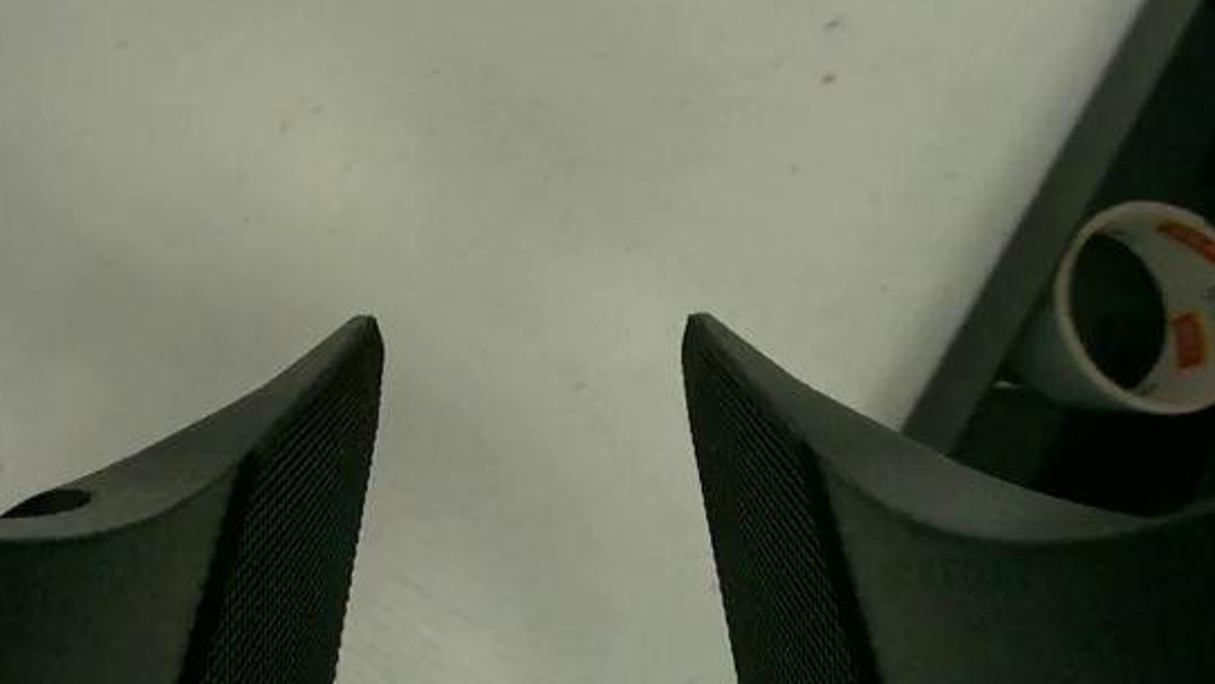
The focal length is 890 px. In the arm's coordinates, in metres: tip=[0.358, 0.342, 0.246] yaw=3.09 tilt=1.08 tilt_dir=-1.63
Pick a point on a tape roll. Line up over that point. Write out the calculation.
Tape roll: at (1144, 312)
Going straight down, the gripper lands at: (534, 364)
Gap right in the image ≈ 0.272 m
Gap up in the image ≈ 0.022 m
Image right, in the arm's axes = (cos(yaw), sin(yaw)) = (cos(3.09), sin(3.09)) = (-0.999, 0.052)
Image up, in the arm's axes = (-sin(yaw), cos(yaw)) = (-0.052, -0.999)
Move = gap right * image right + gap up * image up = 0.272 * (-0.999, 0.052) + 0.022 * (-0.052, -0.999) = (-0.273, -0.008) m
New position = tip + move = (0.358, 0.342) + (-0.273, -0.008) = (0.085, 0.334) m
Distance to move = sqrt((-0.273)^2 + (-0.008)^2) = 0.273 m
Already lined up (within 0.02 m)? 0.273 >= 0.02, so no
